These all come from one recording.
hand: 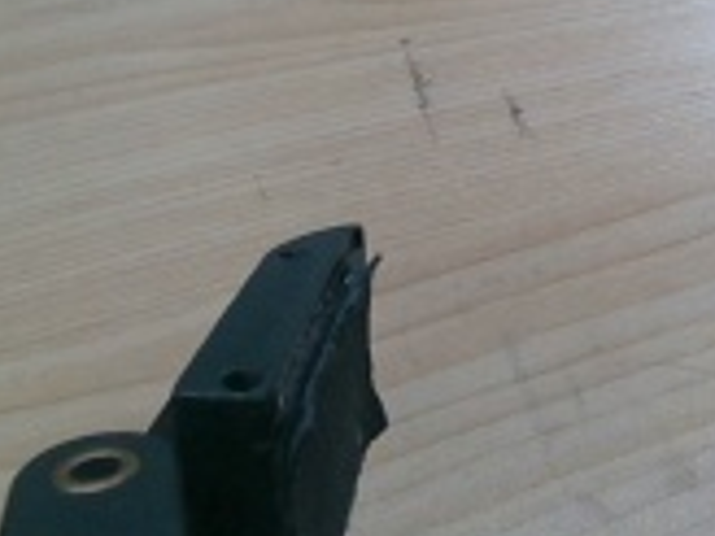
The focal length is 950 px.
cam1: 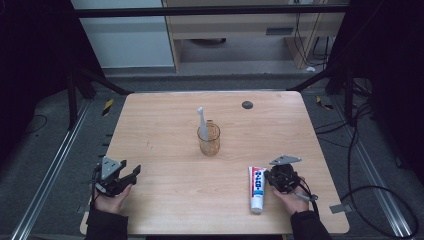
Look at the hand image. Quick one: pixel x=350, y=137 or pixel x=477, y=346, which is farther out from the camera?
Pixel x=350, y=137

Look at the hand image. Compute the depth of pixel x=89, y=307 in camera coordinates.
21.7 cm

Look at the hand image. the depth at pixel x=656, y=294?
19.0 cm

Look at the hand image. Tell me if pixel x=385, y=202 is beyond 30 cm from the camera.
No

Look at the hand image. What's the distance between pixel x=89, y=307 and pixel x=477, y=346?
8.6 cm

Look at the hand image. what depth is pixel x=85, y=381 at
20.4 cm

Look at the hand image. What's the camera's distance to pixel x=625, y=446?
17.0 cm

